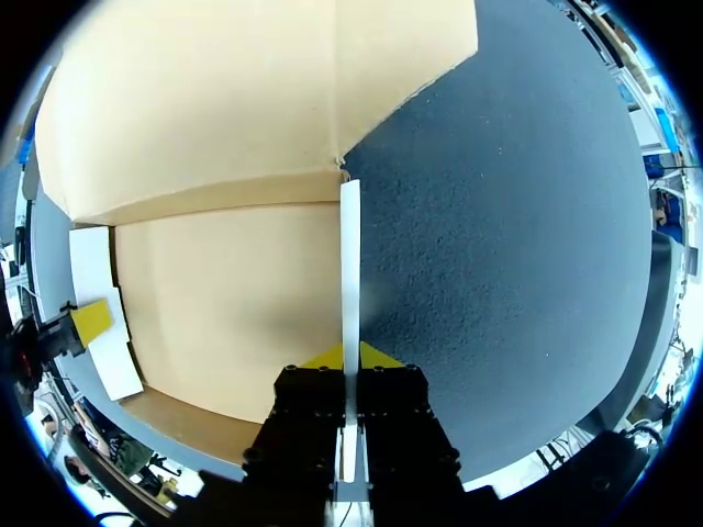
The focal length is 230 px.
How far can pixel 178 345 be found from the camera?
0.108 m

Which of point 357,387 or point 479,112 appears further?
point 479,112

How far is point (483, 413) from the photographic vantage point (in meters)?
0.121

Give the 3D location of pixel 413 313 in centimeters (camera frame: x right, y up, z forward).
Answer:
(2.9, -2.4, 11.0)

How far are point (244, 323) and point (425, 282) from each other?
93mm

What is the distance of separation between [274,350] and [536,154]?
193 millimetres

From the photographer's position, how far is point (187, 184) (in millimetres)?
97

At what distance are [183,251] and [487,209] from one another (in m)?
0.163

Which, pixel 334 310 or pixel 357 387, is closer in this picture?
pixel 357 387

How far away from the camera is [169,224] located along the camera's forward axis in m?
0.100

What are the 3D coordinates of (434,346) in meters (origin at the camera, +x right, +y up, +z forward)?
(0.043, -0.044, 0.113)

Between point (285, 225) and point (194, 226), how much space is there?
0.052 meters

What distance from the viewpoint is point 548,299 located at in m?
0.111

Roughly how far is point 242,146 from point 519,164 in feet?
0.503

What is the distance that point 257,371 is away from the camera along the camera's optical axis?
4.31 inches

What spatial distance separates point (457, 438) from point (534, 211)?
0.167 metres

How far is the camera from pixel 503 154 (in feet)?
0.326

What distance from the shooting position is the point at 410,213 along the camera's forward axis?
10.4cm

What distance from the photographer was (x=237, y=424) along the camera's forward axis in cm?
11.0

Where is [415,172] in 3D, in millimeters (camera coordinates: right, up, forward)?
(29, 43, 101)
